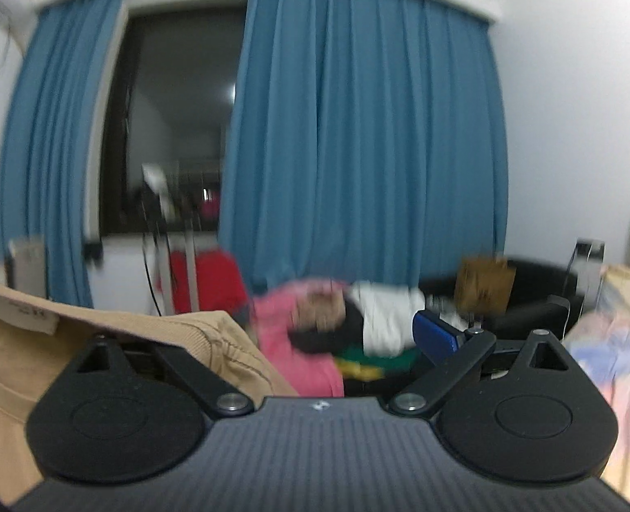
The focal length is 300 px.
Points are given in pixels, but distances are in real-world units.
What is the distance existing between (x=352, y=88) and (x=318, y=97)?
179 mm

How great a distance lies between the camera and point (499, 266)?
1.349 metres

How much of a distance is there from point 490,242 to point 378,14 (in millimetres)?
1506

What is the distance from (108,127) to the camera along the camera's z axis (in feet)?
4.211

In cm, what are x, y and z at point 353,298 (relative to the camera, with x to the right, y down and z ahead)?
(13.8, 15.4, 109.1)

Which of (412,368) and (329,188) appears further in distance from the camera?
(329,188)

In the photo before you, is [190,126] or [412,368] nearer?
[412,368]

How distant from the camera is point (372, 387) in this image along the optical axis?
2.837 feet

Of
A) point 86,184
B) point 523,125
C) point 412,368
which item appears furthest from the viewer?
point 523,125

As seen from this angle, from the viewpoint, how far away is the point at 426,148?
1452 mm

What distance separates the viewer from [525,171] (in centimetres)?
142.5

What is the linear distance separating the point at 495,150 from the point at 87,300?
96.25 inches

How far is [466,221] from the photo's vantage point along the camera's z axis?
1571 mm

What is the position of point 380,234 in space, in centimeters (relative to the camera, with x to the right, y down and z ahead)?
(32.4, -10.5, 147.8)

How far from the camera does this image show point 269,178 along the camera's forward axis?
1.284m

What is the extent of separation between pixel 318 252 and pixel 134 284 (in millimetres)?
927

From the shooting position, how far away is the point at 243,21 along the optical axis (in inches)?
53.10

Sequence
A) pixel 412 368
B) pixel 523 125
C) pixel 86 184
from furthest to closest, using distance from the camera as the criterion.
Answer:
1. pixel 523 125
2. pixel 86 184
3. pixel 412 368

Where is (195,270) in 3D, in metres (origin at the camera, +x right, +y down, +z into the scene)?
(-0.413, 0.053, 1.001)

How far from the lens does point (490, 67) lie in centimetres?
147.7

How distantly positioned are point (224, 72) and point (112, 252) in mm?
1109

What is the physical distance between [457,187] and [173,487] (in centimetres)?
175.1
